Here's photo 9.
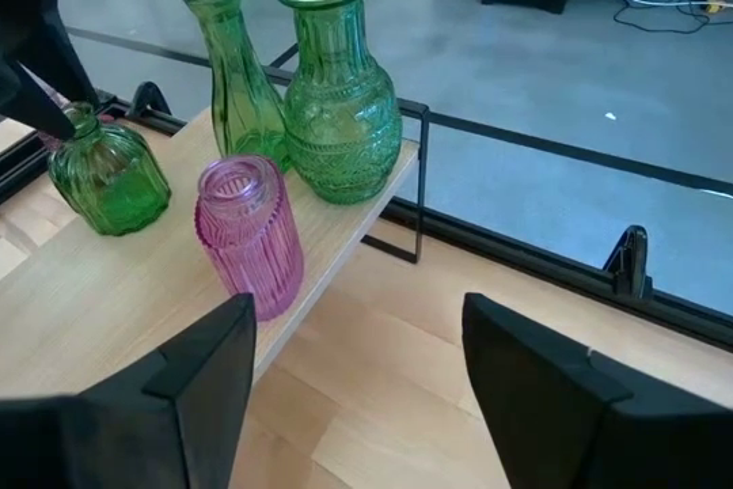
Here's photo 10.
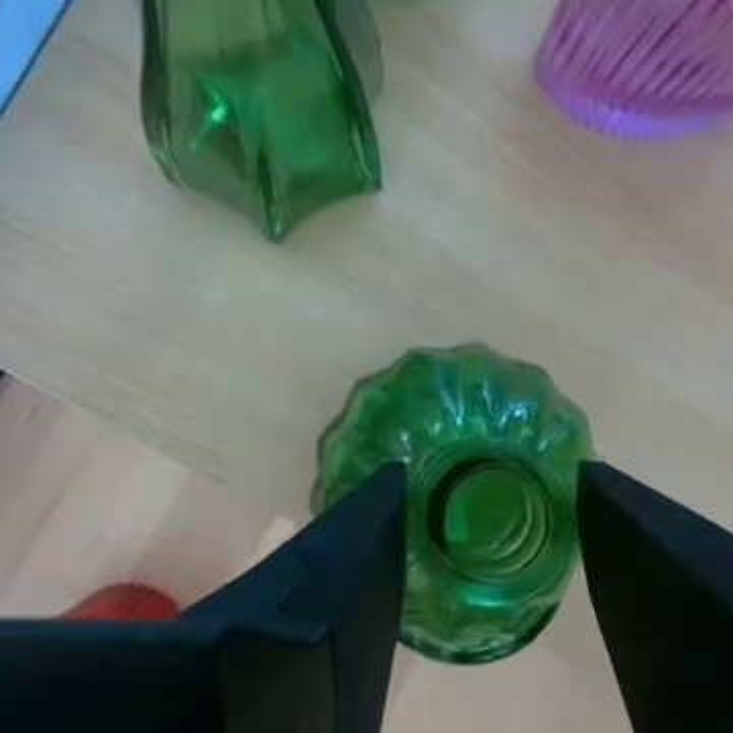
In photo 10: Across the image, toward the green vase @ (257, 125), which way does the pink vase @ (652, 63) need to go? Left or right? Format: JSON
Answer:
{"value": "left"}
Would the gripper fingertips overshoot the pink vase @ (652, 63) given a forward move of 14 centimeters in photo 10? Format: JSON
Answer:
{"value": true}
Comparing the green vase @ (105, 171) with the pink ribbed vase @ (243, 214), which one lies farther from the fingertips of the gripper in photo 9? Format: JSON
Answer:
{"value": "green vase"}
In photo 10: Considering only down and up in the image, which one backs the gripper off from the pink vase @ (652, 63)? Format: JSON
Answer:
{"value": "down"}
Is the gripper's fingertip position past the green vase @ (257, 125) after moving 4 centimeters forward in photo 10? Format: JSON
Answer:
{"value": false}
